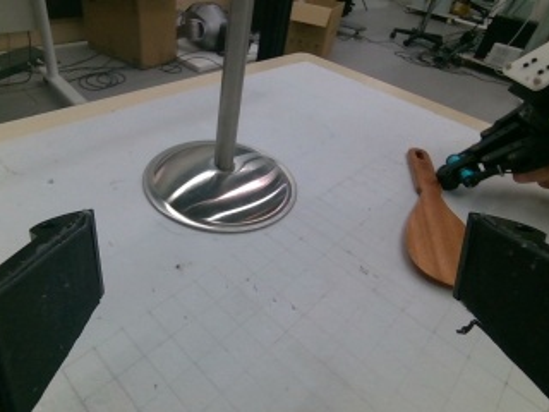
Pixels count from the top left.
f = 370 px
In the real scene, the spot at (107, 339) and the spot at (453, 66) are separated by 3614mm, point to point.
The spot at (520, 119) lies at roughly 396mm from the camera.
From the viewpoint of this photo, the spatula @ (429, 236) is 342mm away.
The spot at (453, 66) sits 3224mm from the camera.
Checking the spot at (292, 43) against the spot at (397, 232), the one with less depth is the spot at (397, 232).
